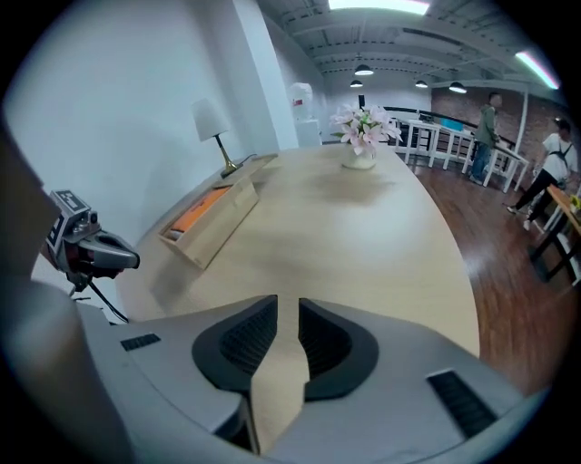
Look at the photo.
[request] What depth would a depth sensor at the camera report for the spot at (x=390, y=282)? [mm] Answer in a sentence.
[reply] The spot at (x=390, y=282) sits about 151 millimetres away.
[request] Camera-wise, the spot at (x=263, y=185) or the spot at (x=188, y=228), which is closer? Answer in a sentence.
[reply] It looks like the spot at (x=188, y=228) is nearer.
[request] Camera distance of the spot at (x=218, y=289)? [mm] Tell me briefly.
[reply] About 201 millimetres.
